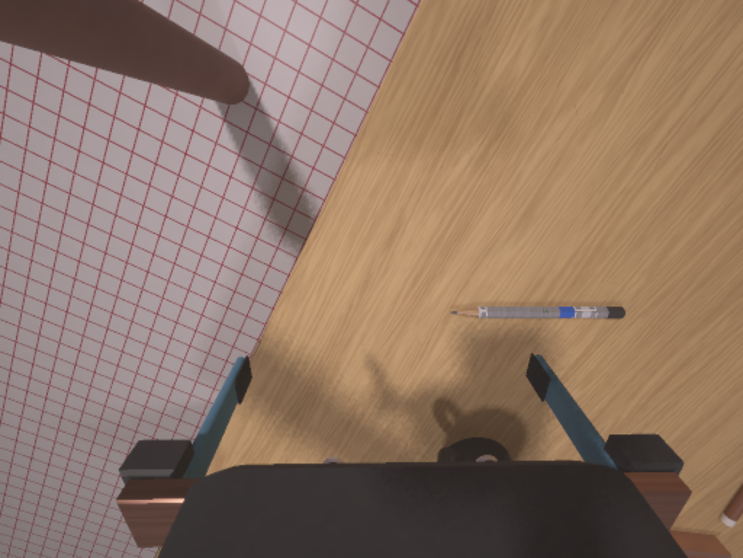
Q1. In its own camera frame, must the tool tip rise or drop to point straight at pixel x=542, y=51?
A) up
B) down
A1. A

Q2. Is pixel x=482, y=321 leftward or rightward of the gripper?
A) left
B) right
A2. B

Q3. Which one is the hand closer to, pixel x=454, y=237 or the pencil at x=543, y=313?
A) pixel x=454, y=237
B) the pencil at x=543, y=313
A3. A

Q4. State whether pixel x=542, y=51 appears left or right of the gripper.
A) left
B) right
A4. B

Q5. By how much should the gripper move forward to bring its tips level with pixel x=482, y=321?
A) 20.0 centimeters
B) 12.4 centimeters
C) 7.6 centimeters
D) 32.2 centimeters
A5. B

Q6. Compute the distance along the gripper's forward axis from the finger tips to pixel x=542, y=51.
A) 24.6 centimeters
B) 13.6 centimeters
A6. B

